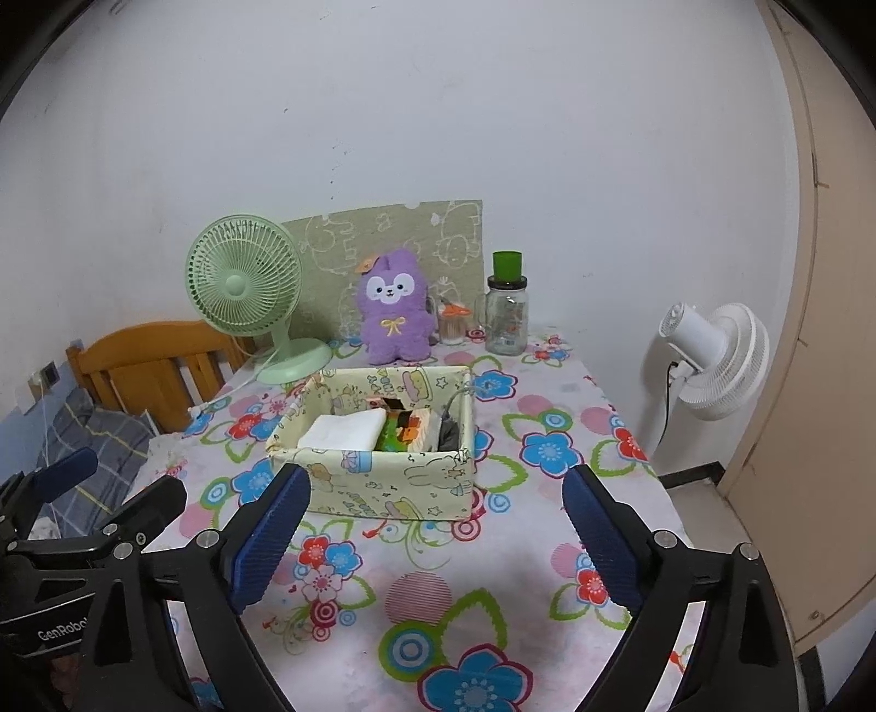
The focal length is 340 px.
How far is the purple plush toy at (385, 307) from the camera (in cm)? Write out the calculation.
Actual size ≈ 12.6 cm
Opposite edges: (360, 311), (426, 302)
Size in pixels = √((426 - 360)² + (311 - 302)²) = 67 px
Distance = focal length × actual size / size in pixels = 340 × 12.6 / 67 = 63.9 cm
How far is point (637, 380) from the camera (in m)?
0.804
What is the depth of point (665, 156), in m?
0.516
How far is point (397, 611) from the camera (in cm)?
23.5
